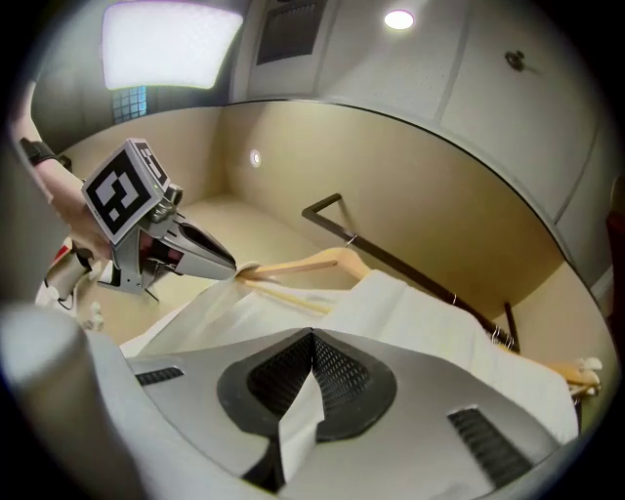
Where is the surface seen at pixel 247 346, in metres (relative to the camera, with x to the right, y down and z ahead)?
(-0.040, 0.056, 0.075)

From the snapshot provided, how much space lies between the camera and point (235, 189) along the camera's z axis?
890mm

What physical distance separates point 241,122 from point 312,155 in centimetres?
48.3

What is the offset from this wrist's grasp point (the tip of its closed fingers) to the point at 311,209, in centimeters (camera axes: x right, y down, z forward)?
(-0.2, -17.1, 29.2)

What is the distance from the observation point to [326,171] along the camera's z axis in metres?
0.489

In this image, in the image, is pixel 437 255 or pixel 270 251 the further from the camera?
pixel 270 251

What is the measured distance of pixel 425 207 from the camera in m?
0.362

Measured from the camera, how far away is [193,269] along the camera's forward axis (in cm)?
13.3

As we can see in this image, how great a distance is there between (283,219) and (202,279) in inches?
18.70

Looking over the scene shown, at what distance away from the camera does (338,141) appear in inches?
16.05

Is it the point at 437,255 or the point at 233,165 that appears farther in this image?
the point at 233,165

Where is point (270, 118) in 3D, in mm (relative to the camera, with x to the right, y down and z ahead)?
(-180, -559, 482)

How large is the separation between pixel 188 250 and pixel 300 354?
14.0cm

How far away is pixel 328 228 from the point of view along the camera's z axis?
35.8 cm

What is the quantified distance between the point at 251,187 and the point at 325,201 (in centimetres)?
56.3

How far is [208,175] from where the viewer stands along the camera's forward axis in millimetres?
777

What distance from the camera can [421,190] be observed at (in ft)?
1.138

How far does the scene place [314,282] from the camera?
0.571m

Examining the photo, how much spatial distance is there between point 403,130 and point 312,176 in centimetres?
34.3

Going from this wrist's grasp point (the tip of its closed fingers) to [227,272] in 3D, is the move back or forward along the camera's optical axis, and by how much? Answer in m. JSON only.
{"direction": "forward", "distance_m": 0.054}

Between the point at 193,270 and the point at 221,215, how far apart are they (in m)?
0.772

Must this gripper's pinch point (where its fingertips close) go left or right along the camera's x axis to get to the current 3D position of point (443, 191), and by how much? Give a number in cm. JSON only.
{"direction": "right", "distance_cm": 35.9}

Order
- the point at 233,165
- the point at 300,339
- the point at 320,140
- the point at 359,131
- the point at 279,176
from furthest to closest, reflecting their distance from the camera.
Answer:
the point at 233,165, the point at 279,176, the point at 320,140, the point at 359,131, the point at 300,339

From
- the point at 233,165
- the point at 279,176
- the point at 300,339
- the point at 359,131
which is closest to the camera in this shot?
the point at 300,339

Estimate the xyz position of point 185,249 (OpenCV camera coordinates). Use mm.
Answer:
(-128, -3, 119)

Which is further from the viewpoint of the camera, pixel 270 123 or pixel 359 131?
pixel 270 123

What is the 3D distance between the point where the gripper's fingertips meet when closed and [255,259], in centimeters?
54.7
